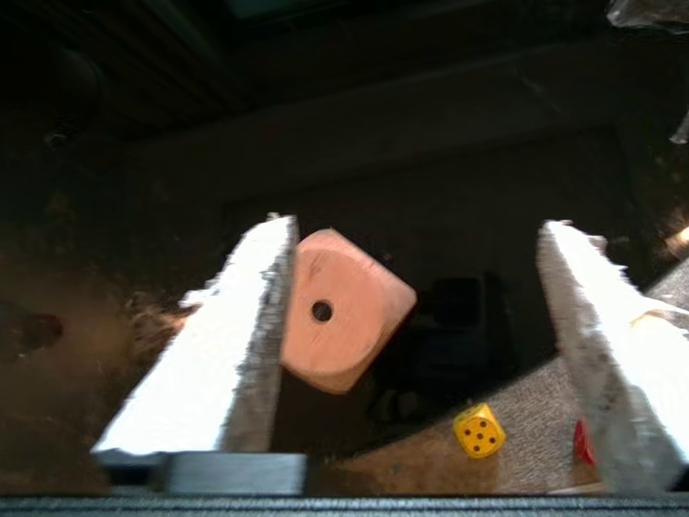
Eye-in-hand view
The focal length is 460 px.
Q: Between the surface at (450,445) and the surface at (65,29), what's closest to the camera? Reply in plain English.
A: The surface at (65,29), by the look of it.
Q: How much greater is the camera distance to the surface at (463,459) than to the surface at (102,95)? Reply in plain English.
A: About 34.7 cm further away.
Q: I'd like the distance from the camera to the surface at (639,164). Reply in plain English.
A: The depth is 21.0 cm.
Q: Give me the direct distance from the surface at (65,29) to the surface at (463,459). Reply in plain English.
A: About 62.4 cm.
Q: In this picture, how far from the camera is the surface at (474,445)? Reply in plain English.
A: The camera is 57.1 cm from the surface at (474,445).
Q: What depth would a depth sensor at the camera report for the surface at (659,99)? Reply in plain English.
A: I'd estimate 21.1 cm.
